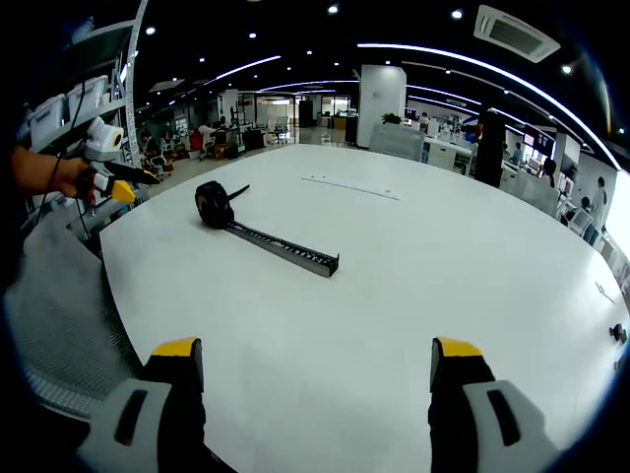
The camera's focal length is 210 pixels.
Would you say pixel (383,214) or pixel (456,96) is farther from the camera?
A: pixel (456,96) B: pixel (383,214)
A
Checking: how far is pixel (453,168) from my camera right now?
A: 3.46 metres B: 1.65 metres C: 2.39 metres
C
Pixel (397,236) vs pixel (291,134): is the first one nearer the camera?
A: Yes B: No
A
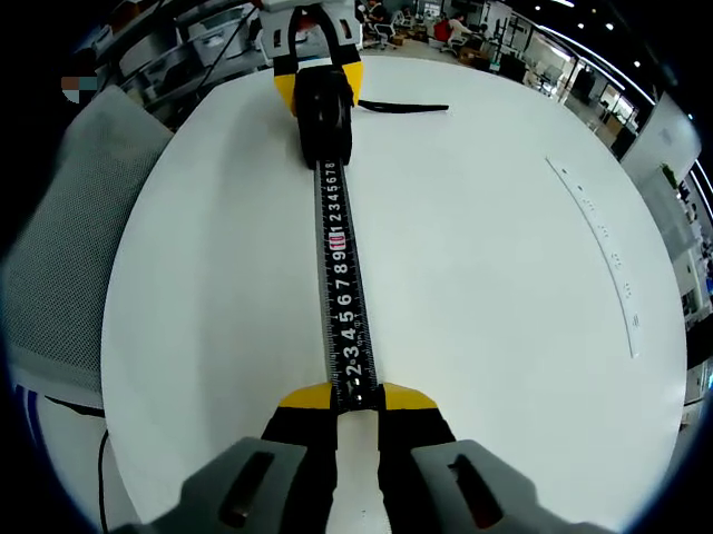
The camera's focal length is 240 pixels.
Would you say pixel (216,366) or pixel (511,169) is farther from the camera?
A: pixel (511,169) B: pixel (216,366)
A
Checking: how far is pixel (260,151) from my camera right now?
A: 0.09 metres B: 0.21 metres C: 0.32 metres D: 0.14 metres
B
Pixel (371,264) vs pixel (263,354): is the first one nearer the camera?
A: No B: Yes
A
